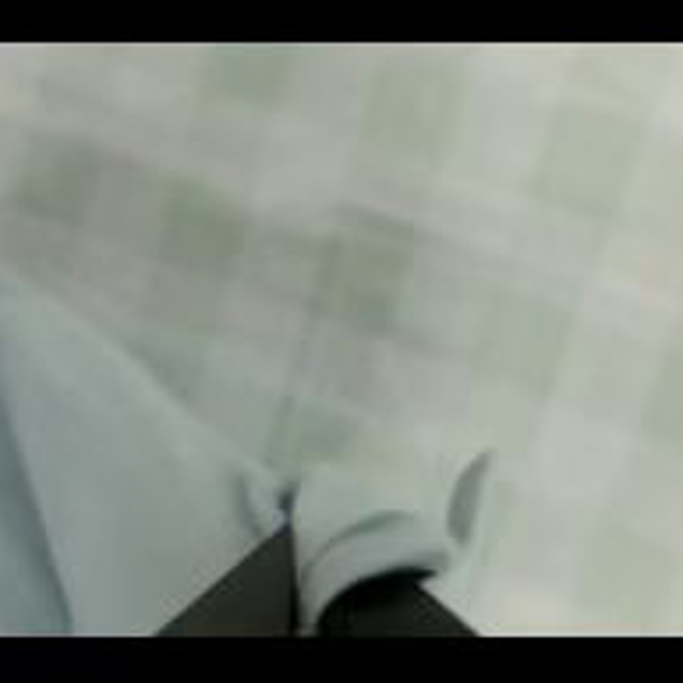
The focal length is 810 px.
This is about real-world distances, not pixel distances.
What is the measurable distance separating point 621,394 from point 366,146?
0.165m

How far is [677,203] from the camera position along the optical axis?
36.8 centimetres

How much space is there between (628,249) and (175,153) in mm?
218

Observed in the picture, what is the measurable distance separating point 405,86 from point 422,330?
0.113 m

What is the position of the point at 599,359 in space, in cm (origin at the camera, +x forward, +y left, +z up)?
(38.0, -11.9, -0.8)

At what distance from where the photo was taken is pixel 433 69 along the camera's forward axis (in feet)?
1.238

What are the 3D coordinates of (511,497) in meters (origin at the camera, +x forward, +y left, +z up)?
(0.389, -0.081, -0.075)

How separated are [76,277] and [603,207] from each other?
0.847ft

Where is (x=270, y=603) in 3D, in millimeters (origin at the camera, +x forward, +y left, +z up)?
(144, 13, -47)

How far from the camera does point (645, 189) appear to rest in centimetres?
37.0

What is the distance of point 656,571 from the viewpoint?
0.381m

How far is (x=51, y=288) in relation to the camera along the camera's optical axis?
41.6 cm

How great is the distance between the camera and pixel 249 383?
0.405 meters

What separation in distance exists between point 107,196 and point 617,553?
303 millimetres

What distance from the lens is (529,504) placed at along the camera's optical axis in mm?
388

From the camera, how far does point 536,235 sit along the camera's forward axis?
0.380m

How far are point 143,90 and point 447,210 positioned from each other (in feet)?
0.523

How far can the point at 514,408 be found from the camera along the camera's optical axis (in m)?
0.387
